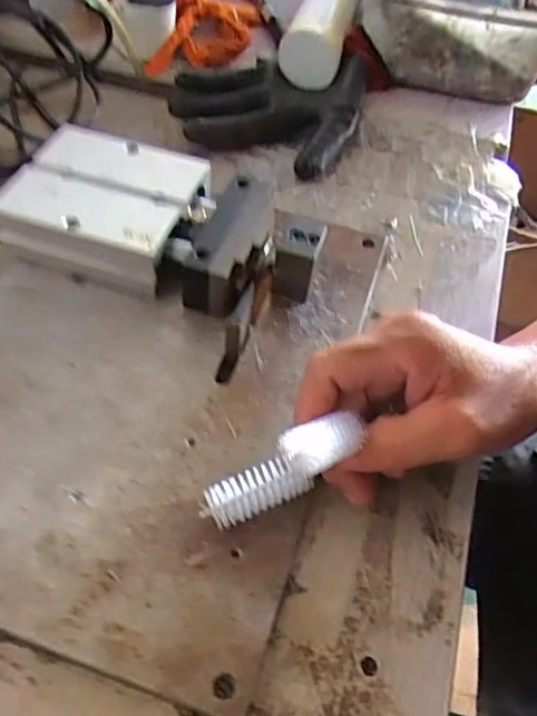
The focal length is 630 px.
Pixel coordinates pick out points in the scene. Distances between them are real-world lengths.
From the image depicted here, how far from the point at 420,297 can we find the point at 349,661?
23.7 cm

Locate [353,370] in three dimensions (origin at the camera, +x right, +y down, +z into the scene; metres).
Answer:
(0.039, 0.005, 0.295)

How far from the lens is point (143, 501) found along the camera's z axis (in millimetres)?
315

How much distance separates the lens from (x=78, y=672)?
0.28m

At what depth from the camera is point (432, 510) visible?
1.112 feet

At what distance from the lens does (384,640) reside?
297 mm

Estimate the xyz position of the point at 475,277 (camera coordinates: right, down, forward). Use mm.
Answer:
(143, -56, 446)

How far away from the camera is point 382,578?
1.033 feet

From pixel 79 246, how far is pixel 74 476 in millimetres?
144

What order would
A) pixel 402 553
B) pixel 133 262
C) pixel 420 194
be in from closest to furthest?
pixel 402 553, pixel 133 262, pixel 420 194

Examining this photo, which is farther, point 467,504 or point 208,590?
point 467,504

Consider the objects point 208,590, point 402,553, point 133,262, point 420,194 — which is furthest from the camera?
point 420,194

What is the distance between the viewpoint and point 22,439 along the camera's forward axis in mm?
327

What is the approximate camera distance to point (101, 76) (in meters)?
0.55

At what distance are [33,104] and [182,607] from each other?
0.45m

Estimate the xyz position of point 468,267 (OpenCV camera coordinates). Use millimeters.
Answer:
(141, -64, 452)

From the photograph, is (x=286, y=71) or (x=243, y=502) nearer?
(x=243, y=502)

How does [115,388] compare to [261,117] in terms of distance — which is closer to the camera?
[115,388]

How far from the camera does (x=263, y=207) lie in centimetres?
40.2

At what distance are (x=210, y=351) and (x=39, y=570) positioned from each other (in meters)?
0.15

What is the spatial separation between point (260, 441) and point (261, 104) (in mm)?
315

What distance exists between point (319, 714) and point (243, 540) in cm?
7.8

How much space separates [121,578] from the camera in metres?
0.29
